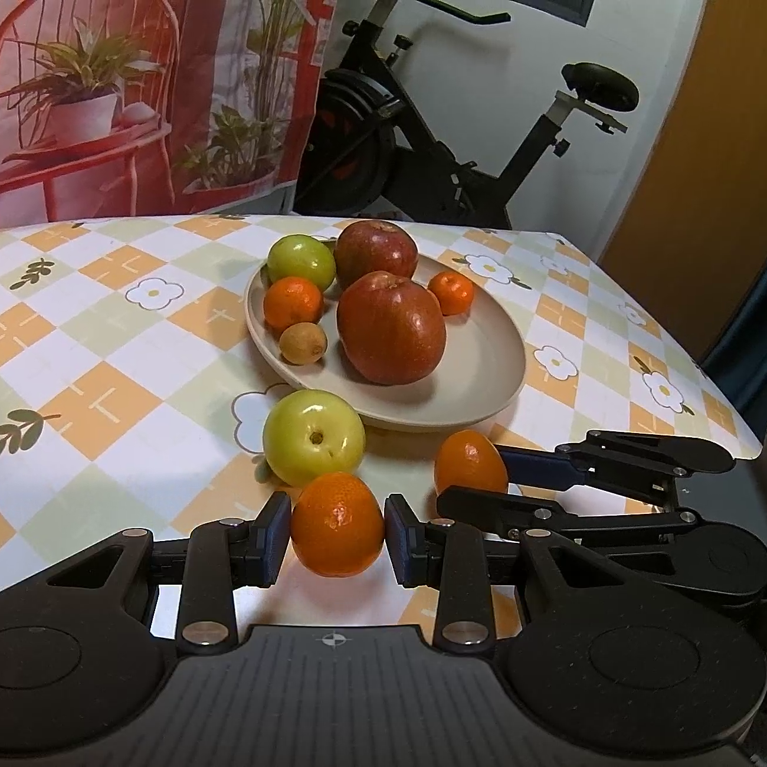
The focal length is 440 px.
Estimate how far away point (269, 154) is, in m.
1.061
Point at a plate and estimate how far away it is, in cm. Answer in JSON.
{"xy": [477, 379], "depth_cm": 29.0}
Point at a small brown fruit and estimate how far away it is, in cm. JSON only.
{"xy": [302, 344], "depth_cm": 25.5}
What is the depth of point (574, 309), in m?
0.409
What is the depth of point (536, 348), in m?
0.341
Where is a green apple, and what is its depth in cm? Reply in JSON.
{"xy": [312, 435], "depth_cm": 19.2}
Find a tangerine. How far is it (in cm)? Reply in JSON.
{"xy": [336, 517], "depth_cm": 14.4}
